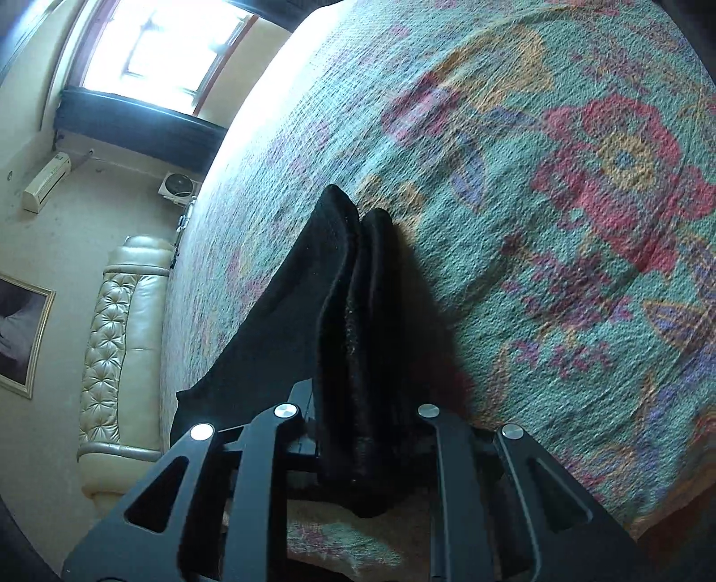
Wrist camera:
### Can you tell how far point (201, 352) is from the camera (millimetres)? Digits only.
454

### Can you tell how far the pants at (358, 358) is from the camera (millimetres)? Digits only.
96

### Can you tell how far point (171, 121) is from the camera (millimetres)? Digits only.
2025

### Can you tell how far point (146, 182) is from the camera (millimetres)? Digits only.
2300

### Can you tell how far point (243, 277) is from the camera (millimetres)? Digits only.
326

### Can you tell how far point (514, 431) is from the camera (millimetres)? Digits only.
64

